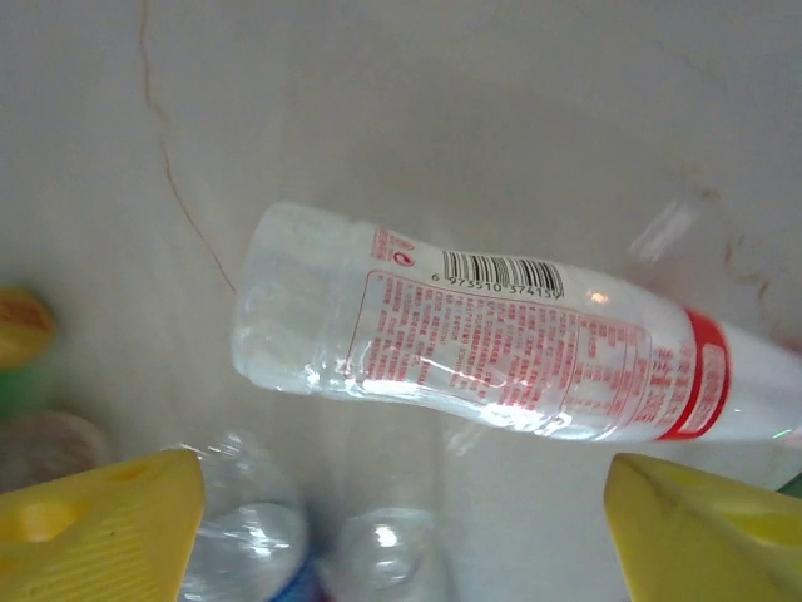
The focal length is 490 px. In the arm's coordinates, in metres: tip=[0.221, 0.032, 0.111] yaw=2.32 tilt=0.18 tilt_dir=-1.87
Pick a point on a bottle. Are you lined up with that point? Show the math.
Bottle: at (355, 310)
Spot straight below the gripper: (417, 385)
Error right in the picture ≈ -0.016 m
Error up in the picture ≈ 0.020 m
Picture right, in the arm's axes = (cos(yaw), sin(yaw)) = (cos(2.32), sin(2.32)) = (-0.681, 0.732)
Picture up, in the arm's axes = (-sin(yaw), cos(yaw)) = (-0.732, -0.681)
Move = error right × picture right + error up × picture up = -0.016 × (-0.681, 0.732) + 0.020 × (-0.732, -0.681) = (-0.004, -0.025) m
Goal = tip + move = (0.221, 0.032) + (-0.004, -0.025) = (0.217, 0.007) m
Distance to move = √((-0.004)² + (-0.025)²) = 0.025 m
Lined up (within 0.02 m)? 0.025 ≥ 0.02, so no
